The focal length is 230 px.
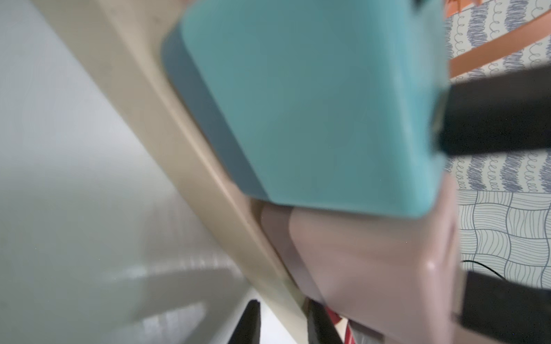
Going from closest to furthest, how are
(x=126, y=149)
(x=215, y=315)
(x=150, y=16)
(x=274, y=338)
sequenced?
(x=150, y=16), (x=126, y=149), (x=215, y=315), (x=274, y=338)

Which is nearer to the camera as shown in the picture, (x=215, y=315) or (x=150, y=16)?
(x=150, y=16)

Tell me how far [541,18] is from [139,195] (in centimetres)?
21.8

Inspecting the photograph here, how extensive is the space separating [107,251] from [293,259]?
0.175 ft

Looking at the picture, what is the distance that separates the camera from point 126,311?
0.07 metres

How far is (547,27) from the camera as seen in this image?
129 mm

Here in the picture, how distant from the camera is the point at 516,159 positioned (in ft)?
1.49

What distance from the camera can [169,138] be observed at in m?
0.06

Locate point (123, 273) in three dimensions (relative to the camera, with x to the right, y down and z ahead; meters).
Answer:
(-0.045, 0.029, 0.071)

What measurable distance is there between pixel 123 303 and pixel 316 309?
6.3 centimetres

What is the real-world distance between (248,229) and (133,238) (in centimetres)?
3.5

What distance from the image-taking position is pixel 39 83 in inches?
2.26

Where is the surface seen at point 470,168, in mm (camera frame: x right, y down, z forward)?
(437, -8, 505)

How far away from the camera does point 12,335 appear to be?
0.06 m

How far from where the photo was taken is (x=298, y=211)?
0.06 m

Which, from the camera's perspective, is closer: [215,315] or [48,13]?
[48,13]

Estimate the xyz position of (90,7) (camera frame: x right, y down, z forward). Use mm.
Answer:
(-35, -29, 47)

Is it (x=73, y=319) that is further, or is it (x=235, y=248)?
(x=235, y=248)

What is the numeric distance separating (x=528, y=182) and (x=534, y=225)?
85mm

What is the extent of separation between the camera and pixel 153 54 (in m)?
0.05

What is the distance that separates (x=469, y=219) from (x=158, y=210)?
67.1cm

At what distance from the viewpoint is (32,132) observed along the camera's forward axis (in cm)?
5.7

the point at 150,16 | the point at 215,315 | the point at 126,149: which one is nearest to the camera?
the point at 150,16
